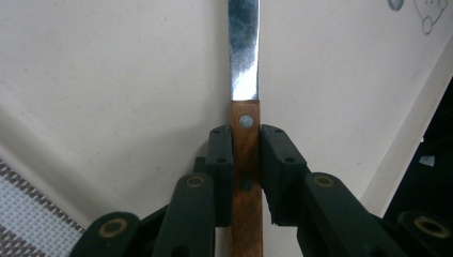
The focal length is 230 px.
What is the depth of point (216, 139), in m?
0.085
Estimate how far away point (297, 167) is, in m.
0.071
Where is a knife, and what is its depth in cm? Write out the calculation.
Location: (246, 237)
Opposite edges: (232, 128), (259, 128)
Apparent span = 259 - 232 = 27 px
True span ≈ 1.1 cm
Distance = focal length * true span / apparent span = 230 * 1.1 / 27 = 9.4 cm
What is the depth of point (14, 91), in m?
0.082
